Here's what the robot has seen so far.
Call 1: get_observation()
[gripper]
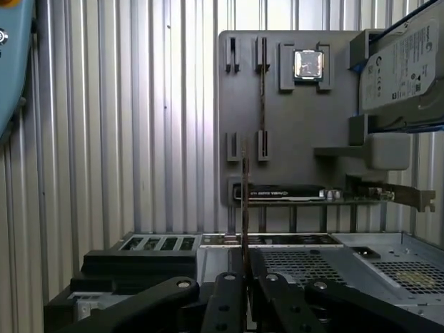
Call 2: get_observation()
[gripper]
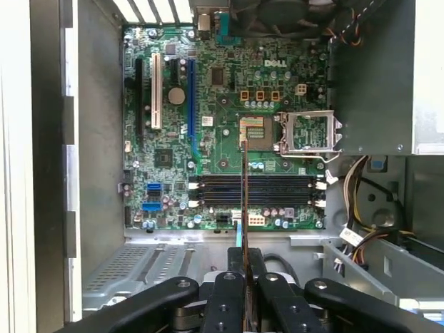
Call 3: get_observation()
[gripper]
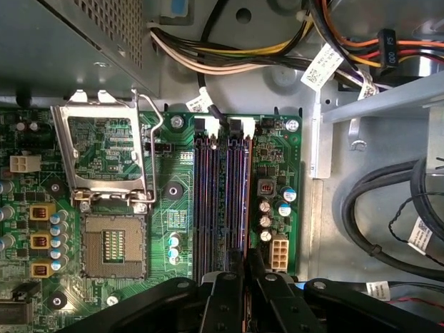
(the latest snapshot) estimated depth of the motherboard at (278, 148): 17.9 centimetres
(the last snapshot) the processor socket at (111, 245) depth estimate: 18.1 centimetres
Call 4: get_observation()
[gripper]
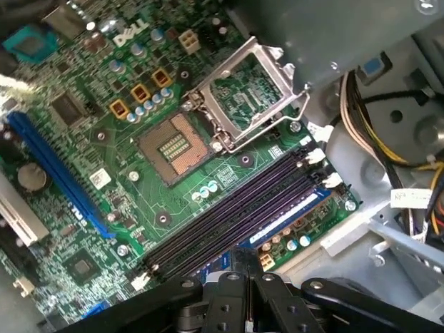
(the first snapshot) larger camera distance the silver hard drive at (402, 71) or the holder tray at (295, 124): The holder tray
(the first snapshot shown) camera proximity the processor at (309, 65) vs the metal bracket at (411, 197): The metal bracket
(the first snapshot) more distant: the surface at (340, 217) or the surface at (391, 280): The surface at (340, 217)
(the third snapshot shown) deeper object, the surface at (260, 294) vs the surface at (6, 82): The surface at (6, 82)
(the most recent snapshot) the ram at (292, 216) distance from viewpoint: 18.0 centimetres
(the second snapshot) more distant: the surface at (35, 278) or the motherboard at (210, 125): The motherboard at (210, 125)
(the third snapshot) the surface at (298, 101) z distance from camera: 18.7 centimetres
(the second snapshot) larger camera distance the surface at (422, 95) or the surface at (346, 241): The surface at (346, 241)
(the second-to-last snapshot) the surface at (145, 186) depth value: 16.9 centimetres
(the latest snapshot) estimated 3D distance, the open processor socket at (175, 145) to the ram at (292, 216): 9.5 centimetres
